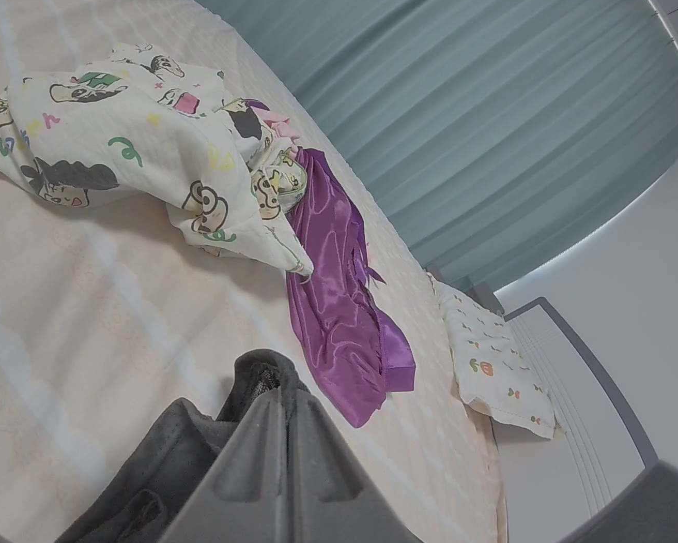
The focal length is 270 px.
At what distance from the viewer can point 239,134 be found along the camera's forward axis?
192 mm

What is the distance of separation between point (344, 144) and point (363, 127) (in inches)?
5.45

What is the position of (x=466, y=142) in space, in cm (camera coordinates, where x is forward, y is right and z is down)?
(130.1, 70.0, -66.2)

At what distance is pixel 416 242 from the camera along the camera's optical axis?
5.159 ft

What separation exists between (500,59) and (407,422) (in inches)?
65.50

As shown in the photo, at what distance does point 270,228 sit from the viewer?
0.22 meters

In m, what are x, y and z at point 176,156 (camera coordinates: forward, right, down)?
(0.131, -0.094, -0.068)

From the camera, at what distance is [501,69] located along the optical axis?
1098 mm

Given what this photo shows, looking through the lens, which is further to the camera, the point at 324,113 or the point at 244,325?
the point at 324,113

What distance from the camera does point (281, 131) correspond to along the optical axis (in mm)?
330

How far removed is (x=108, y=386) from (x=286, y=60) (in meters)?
1.64

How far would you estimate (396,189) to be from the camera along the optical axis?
1463mm

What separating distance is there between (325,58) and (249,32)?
47.9cm

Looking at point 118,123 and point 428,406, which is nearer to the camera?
point 118,123

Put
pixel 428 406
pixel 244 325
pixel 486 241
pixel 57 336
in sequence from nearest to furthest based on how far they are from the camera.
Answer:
1. pixel 57 336
2. pixel 244 325
3. pixel 428 406
4. pixel 486 241

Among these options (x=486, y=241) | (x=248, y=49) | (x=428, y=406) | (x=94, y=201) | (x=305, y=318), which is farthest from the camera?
(x=486, y=241)

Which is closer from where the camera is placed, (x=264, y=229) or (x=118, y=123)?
(x=118, y=123)

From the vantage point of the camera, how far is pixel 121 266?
13.1 centimetres

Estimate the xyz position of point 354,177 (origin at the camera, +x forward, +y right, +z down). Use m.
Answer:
(1.069, 0.070, -0.381)

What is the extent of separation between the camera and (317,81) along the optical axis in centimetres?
128.7

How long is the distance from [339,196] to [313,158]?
0.07 meters

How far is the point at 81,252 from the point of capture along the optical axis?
110mm

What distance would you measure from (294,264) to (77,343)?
0.15 m
